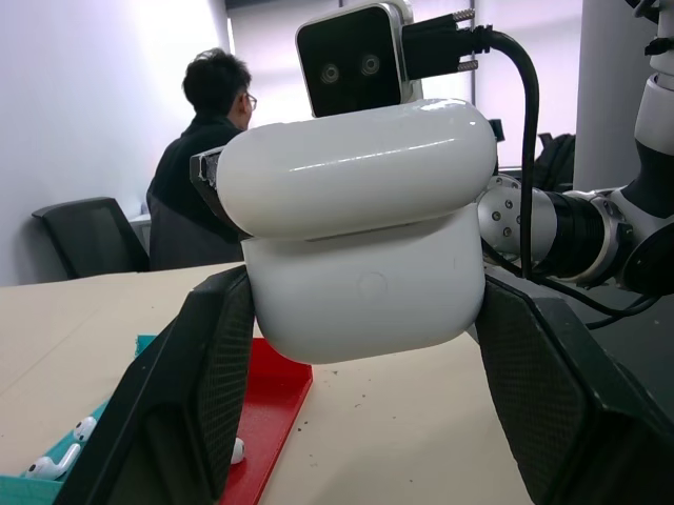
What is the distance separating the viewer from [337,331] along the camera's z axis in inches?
3.42

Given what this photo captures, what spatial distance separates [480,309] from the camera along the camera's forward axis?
0.308 feet

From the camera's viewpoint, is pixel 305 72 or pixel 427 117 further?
pixel 305 72

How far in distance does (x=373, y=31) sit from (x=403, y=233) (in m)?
0.10

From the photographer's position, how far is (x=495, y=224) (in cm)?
24.5

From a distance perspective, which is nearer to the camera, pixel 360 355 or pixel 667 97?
pixel 360 355

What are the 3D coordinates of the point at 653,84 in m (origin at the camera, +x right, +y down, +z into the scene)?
(0.198, -0.106, 0.255)

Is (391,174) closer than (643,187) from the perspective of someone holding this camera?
Yes

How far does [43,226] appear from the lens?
104.9 cm

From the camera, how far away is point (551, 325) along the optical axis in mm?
67

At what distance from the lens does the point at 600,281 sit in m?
0.27

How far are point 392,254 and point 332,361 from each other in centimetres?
2.8

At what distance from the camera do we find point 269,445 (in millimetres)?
280

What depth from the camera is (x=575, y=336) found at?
65 mm

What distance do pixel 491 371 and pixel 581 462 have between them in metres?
0.03

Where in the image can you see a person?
[190, 142]

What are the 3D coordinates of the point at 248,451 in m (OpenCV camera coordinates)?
(-0.058, 0.131, 0.274)

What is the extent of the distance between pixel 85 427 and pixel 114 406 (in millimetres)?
304
